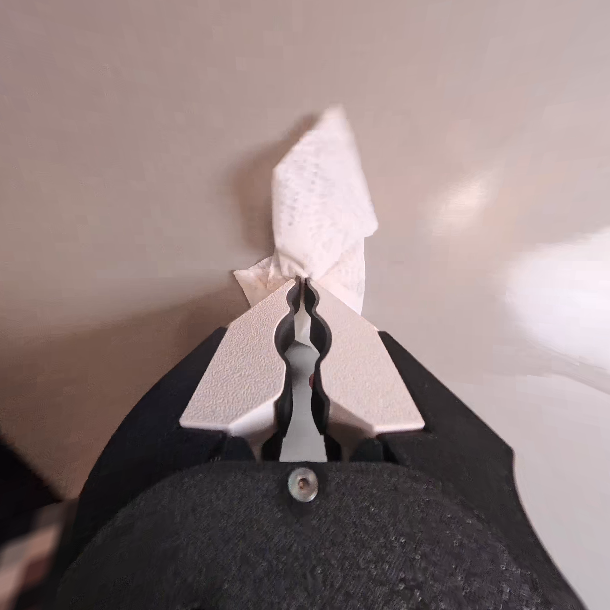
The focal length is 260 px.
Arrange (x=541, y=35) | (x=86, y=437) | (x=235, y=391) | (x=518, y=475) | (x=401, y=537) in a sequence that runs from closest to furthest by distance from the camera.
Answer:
(x=401, y=537) → (x=235, y=391) → (x=541, y=35) → (x=518, y=475) → (x=86, y=437)

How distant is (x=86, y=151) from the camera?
164mm

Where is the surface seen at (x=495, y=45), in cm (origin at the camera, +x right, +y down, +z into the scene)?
(9.5, -13.0, 12.8)

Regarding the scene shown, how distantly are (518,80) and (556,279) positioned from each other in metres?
0.103

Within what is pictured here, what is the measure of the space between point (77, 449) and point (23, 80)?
254 millimetres

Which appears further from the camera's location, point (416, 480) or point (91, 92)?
point (91, 92)

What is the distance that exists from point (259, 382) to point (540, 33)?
0.208 metres

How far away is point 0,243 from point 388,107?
0.887ft

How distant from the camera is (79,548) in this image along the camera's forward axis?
0.045m

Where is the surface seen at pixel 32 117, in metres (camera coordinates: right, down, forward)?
(-0.176, -0.121, 0.166)

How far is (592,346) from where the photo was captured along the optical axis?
138 millimetres

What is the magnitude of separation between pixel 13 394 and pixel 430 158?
1.085 ft

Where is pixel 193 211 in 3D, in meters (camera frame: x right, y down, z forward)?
(-0.069, -0.058, 0.160)

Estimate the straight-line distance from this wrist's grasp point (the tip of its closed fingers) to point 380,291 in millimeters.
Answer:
45

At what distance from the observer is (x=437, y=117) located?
13.5cm

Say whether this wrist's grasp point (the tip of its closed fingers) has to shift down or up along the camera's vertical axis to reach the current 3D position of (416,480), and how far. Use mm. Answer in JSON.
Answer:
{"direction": "down", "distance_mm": 49}

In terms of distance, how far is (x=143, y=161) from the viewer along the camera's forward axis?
0.524 ft

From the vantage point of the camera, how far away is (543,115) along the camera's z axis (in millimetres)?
129

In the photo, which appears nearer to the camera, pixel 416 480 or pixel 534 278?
pixel 416 480

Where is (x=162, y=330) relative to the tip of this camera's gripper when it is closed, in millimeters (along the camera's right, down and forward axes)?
(-96, 32, 20)

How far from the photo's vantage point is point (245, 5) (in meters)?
0.141

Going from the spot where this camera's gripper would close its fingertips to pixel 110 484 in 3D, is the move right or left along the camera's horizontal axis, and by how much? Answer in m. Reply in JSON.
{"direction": "left", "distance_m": 0.040}

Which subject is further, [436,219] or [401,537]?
[436,219]

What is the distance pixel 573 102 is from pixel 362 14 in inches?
4.55

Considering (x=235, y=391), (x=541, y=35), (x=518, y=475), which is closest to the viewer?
(x=235, y=391)

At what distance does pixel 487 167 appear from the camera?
0.443ft

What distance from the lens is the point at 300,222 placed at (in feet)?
0.446
